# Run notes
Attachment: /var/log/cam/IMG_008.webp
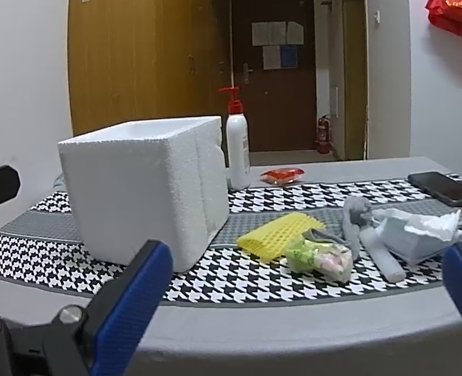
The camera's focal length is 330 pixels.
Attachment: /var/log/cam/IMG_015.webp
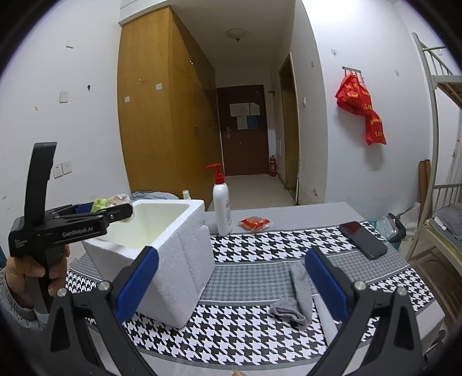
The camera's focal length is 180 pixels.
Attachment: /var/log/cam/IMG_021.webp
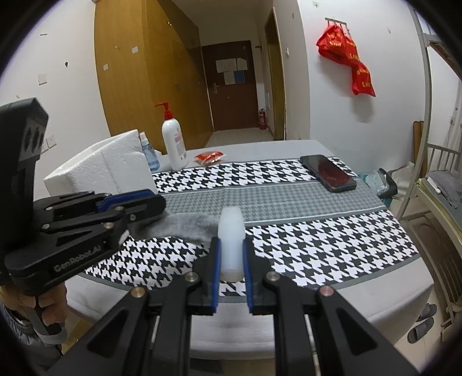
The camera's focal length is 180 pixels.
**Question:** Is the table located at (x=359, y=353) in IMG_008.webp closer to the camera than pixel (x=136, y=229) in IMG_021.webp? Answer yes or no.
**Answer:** no

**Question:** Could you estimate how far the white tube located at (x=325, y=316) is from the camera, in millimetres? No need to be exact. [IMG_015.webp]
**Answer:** 210 mm

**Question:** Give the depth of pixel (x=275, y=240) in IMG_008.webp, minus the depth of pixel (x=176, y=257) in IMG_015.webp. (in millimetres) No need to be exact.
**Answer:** 186 mm

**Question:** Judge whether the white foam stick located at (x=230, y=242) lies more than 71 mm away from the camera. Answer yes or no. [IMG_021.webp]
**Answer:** yes

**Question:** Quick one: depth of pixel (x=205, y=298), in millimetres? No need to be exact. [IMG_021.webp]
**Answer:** 67 mm

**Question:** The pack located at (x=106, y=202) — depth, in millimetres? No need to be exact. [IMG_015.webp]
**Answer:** 213 mm

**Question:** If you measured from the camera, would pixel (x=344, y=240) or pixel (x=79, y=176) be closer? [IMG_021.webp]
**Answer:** pixel (x=79, y=176)

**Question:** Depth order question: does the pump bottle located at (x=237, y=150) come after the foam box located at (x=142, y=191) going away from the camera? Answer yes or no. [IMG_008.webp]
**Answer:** yes

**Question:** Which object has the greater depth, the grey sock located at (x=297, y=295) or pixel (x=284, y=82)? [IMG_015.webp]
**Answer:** pixel (x=284, y=82)

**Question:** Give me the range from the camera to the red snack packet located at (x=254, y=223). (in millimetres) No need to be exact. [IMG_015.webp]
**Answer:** 504 mm

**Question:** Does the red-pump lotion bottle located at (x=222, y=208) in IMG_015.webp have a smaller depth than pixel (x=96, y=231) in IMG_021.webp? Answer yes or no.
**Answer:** no

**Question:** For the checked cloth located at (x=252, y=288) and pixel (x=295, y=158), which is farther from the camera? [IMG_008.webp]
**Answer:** pixel (x=295, y=158)

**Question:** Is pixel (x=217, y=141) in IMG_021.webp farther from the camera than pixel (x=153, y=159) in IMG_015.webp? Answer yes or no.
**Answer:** yes

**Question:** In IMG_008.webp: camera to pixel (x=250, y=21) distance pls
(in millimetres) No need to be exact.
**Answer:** 3764 mm

